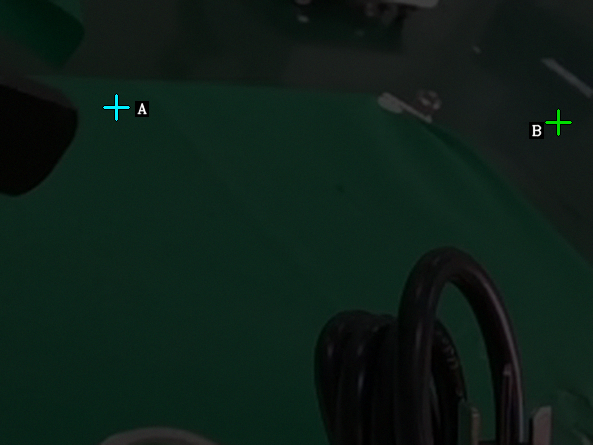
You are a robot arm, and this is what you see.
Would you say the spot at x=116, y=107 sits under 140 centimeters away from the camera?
yes
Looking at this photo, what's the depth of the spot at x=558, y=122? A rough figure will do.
336 centimeters
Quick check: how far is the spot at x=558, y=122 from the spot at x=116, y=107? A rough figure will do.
299 centimeters
